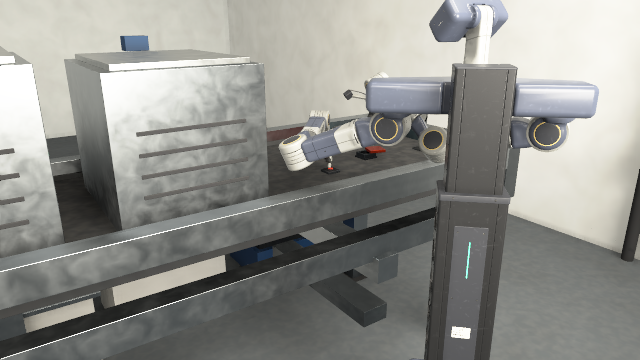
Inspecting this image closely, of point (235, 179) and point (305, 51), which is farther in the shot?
point (305, 51)

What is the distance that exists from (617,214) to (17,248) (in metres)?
3.24

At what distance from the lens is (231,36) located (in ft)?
23.34

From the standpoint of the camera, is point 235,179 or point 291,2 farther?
point 291,2

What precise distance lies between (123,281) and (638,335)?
7.645 ft

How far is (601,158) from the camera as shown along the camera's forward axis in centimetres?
310.6

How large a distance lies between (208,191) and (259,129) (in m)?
0.24

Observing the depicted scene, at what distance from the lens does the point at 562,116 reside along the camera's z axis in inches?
45.16

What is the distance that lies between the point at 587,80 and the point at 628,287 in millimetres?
1286

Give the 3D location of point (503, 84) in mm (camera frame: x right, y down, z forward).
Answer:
(403, -210, 1068)

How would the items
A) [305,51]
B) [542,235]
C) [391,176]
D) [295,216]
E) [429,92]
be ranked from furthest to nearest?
1. [305,51]
2. [542,235]
3. [391,176]
4. [295,216]
5. [429,92]

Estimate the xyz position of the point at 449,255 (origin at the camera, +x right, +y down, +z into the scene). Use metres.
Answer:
(0.319, 0.186, 1.199)

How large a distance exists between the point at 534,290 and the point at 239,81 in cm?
211.6

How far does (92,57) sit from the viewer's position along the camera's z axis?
1.45 metres

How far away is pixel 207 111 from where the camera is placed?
4.543 ft

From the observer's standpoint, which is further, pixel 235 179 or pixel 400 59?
pixel 400 59

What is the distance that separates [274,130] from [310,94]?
346.3cm

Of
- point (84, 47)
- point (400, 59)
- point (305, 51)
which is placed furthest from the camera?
point (84, 47)

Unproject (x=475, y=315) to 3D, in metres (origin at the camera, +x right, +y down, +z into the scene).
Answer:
(0.394, 0.344, 1.234)

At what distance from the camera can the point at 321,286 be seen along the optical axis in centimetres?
212.5

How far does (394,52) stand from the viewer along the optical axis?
4445mm

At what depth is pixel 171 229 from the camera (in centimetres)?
123.3

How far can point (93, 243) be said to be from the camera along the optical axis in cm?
115.8
